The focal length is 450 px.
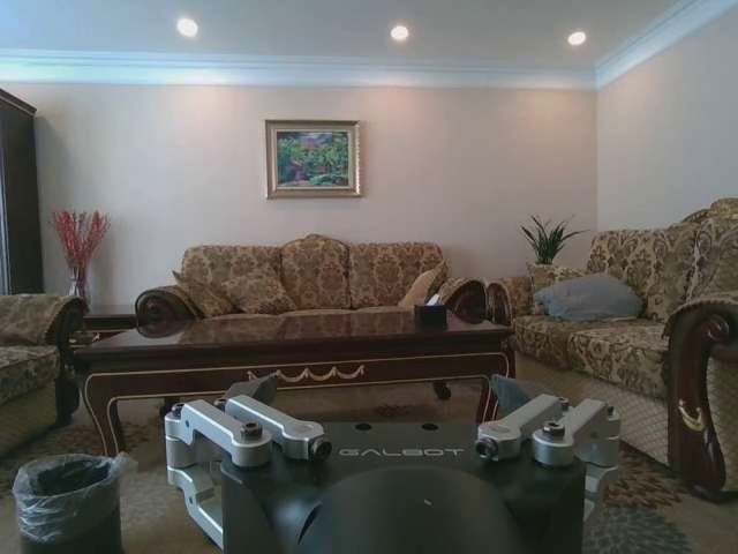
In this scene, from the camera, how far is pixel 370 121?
12.464 ft

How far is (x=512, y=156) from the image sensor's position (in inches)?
155.61

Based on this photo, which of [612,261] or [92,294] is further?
[92,294]

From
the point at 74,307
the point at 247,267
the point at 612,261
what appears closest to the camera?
the point at 74,307

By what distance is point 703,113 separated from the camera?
9.722 ft

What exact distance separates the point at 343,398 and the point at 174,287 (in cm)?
131.3

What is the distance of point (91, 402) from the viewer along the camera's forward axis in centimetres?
165.6

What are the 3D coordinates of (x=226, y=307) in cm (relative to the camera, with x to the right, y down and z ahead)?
(-92.9, 18.4, 306.9)

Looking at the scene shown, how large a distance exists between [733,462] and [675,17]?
10.513ft

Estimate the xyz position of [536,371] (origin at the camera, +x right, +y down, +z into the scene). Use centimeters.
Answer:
(91.5, 47.8, 237.1)

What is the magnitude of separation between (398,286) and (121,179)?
235.9 cm

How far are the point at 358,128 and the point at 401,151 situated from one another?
1.366 feet

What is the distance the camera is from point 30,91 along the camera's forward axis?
11.411 ft

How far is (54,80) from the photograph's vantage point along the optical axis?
3.50 m

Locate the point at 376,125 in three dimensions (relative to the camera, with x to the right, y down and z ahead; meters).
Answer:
(0.112, -1.311, 3.805)

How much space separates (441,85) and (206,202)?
2.21m

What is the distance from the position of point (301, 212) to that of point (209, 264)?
0.87 m

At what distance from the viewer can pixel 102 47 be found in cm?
342.0

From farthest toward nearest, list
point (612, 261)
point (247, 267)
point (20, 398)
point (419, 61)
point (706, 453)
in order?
point (419, 61) > point (247, 267) > point (612, 261) > point (20, 398) > point (706, 453)

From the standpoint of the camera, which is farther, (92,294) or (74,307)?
(92,294)

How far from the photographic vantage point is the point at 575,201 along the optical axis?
4.03 m

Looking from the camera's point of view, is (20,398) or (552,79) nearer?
(20,398)

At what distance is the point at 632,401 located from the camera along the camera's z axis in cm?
170.0
